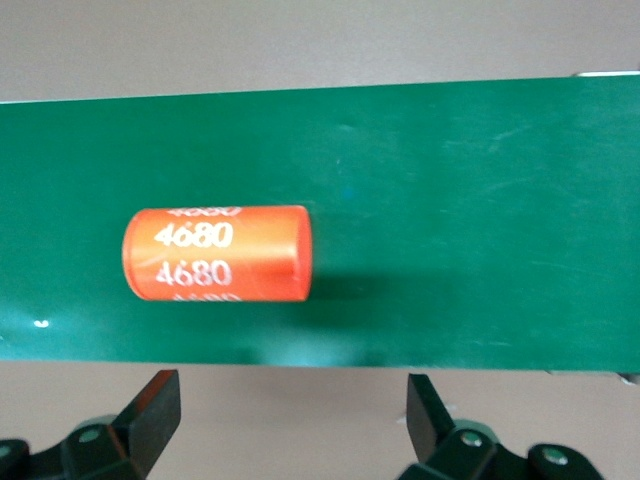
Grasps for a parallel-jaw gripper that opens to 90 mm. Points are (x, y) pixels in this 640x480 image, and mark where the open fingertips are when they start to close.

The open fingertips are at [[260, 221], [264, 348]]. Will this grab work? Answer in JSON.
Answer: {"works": false, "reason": "finger_hits_object"}

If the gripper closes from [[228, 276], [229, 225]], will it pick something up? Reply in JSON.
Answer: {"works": false, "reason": "too_narrow"}

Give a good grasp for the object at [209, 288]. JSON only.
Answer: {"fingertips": [[227, 185], [230, 314]]}

